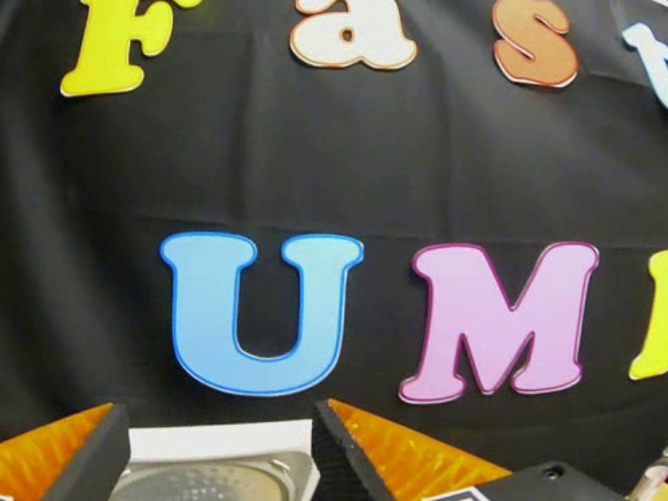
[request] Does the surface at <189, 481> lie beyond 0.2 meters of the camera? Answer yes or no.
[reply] yes
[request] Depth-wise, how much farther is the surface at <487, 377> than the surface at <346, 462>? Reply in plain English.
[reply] Taking the surface at <346, 462> as the reference, the surface at <487, 377> is farther away by 0.557 meters.
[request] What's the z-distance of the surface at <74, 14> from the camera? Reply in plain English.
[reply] From the lens, the surface at <74, 14> is about 0.649 meters away.
